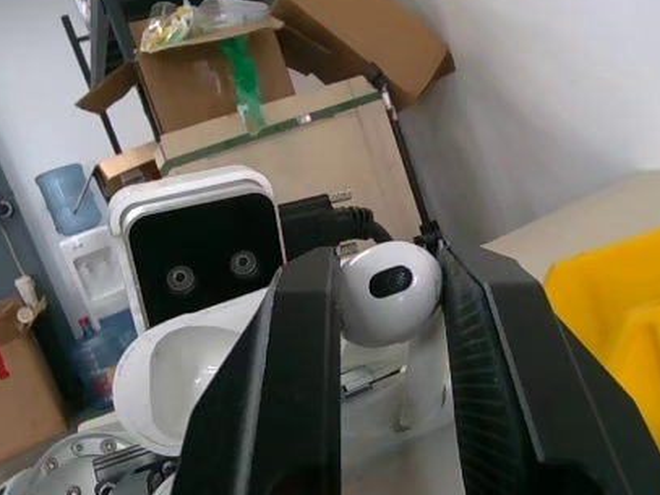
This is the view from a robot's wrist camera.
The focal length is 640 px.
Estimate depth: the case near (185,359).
roughly 16.5 cm
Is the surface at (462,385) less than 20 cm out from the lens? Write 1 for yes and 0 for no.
1
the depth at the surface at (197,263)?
roughly 18.2 cm
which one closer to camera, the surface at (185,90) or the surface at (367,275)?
the surface at (367,275)
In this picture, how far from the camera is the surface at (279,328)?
roughly 7.2 cm
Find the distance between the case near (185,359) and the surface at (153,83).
roughly 96.5 cm
